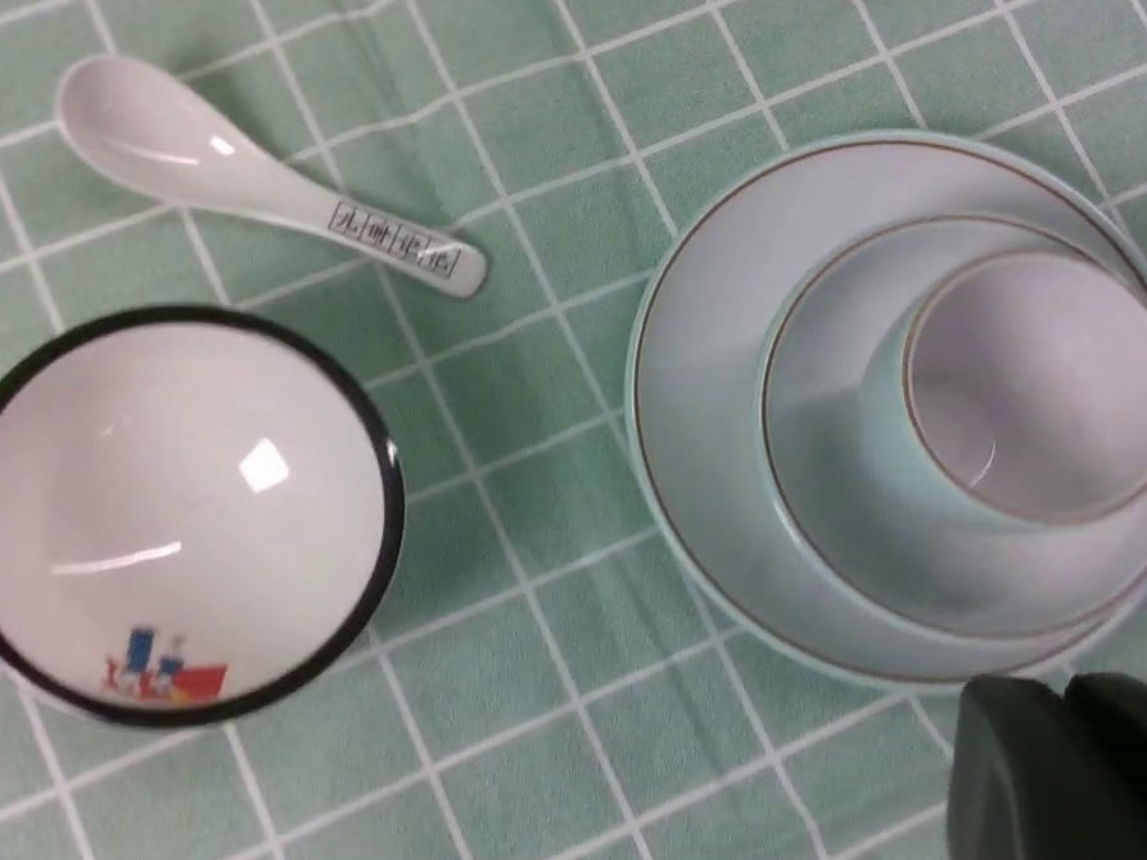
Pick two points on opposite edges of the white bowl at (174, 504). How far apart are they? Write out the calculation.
Actual size ≈ 10.6 cm
Edges: (53, 693), (293, 333)
Size in pixels = √((293 - 53)² + (693 - 333)²) = 433 px
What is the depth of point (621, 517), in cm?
35.5
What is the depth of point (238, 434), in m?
0.32
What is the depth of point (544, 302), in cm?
36.4
